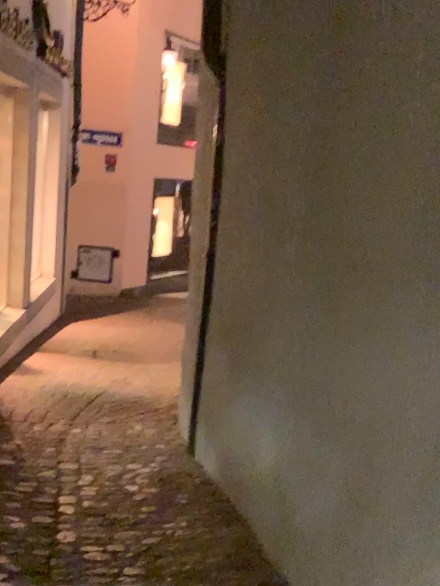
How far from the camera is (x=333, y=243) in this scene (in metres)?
2.90

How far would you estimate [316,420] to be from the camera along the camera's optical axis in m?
2.95

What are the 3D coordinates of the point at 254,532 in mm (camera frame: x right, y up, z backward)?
(145, -994, -3573)

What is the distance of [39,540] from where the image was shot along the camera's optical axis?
3.32 metres

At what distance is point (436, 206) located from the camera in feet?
7.08

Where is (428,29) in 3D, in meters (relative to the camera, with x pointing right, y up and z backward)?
(0.53, 0.67, -2.27)

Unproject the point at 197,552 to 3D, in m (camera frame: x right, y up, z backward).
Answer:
(-0.09, -1.01, -3.33)

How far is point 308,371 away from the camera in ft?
10.1

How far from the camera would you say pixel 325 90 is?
3.01 m

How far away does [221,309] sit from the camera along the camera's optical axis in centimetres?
460

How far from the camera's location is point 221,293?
461 centimetres

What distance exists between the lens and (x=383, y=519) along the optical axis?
91.1 inches
